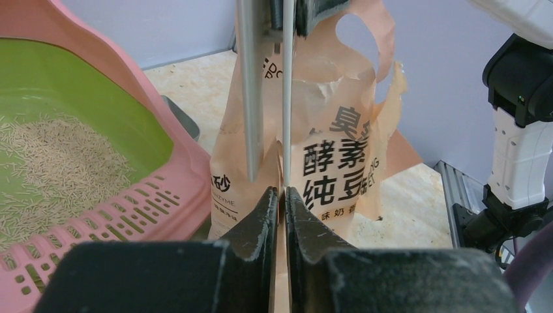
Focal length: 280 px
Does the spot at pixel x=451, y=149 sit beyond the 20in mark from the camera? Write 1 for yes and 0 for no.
1
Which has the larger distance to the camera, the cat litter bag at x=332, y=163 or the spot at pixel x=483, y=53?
The spot at pixel x=483, y=53
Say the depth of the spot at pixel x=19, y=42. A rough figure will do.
14in
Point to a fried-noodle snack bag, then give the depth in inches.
I'd need a view that shows the fried-noodle snack bag, and this one doesn't.
